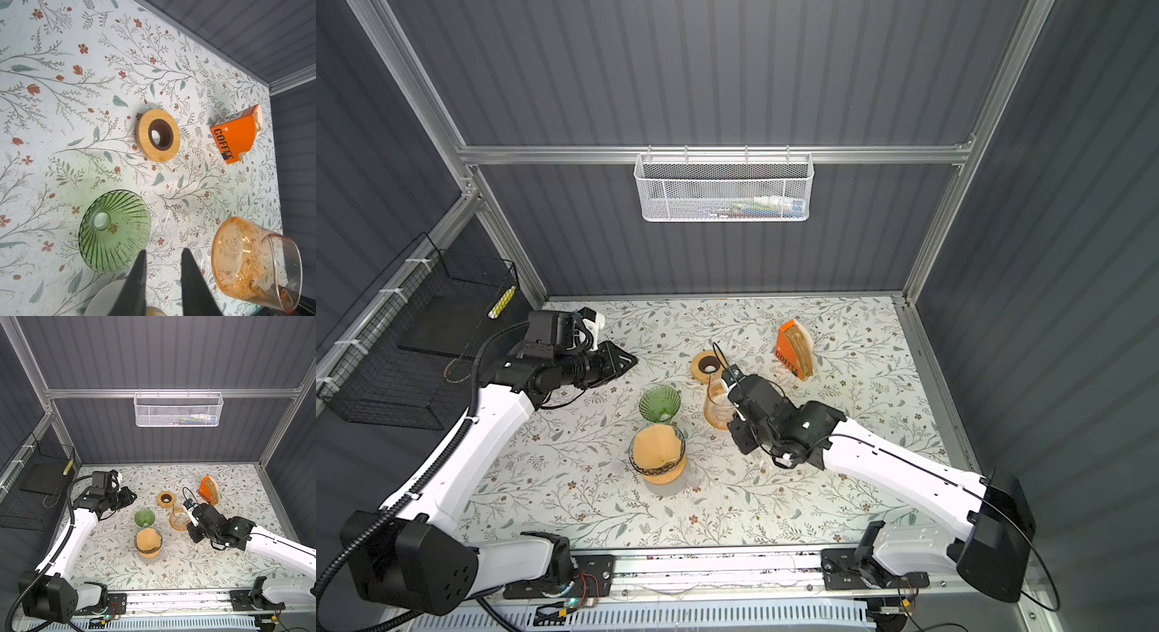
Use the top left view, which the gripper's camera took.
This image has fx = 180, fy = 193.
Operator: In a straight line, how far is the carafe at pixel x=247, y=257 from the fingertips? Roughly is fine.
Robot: 18 cm
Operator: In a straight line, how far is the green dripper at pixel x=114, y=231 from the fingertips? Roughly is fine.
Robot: 22 cm
